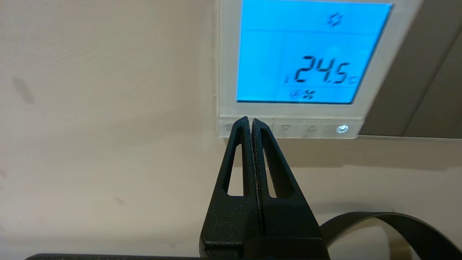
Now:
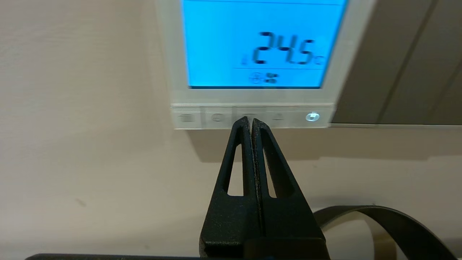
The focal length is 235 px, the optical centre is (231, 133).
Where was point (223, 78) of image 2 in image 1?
[266, 93]
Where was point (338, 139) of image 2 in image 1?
[362, 148]
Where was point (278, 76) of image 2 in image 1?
[315, 92]
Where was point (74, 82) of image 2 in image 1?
[131, 94]
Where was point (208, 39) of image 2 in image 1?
[258, 61]
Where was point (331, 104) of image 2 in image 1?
[360, 118]
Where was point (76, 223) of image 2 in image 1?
[111, 220]
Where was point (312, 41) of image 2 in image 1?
[348, 63]
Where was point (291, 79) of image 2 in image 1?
[327, 95]
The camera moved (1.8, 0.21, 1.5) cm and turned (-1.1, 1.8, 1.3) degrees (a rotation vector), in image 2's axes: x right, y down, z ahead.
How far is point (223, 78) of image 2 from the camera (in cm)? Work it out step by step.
Same point in image 1: (266, 93)
Lens distortion: small
With the camera's turn undone = (266, 93) rotated by (1.1, -1.8, -1.3) degrees = (258, 88)
Shift in x = 258 - 223 = 35 px
Pixels from centre = 258 - 231 = 27 px
Depth = (focal length × move right - pixels from centre × move ahead) / shift = (235 × 1.8 - 27 × 1.5) / 35 = (423 - 40.5) / 35 = 382.5 / 35 = 10.9 cm
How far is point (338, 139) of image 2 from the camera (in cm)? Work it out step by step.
Same point in image 1: (362, 148)
Lens distortion: small
With the camera's turn undone = (362, 148) rotated by (1.1, -1.8, -1.3) degrees = (353, 140)
Shift in x = 353 - 338 = 15 px
Pixels from centre = 353 - 231 = 122 px
Depth = (focal length × move right - pixels from centre × move ahead) / shift = (235 × 1.8 - 122 × 1.5) / 15 = (423 - 183) / 15 = 240 / 15 = 16.0 cm
